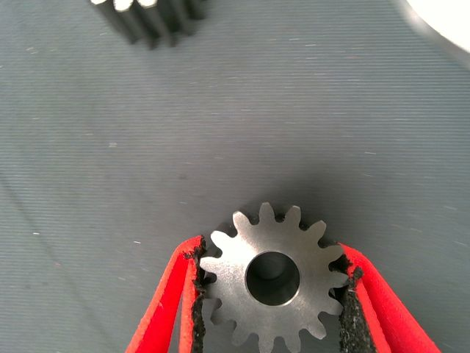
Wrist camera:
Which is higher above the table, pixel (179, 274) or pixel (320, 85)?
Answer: pixel (179, 274)
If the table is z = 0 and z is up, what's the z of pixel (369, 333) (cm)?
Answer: 3.5cm
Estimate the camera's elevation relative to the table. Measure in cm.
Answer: 10.2cm
